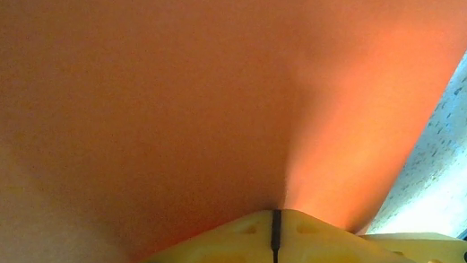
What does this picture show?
A blurry orange surface fills most of the view, with yellow gripper parts at the bottom and a pale speckled surface at the right.
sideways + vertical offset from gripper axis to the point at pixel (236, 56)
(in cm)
left: 0.7 centimetres; up: 5.3 centimetres
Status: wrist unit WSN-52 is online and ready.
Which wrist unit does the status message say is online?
The wrist unit online is WSN-52.
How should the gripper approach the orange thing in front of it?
Slowly and gently, as it's very close.
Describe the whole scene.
A smooth orange surface, too close to make out clearly, takes up most of the view and is brighter toward the right. Yellow parts, likely the gripper's, sit along the bottom edge with a dark strip between them. A pale, dark-flecked surface shows at the right side.
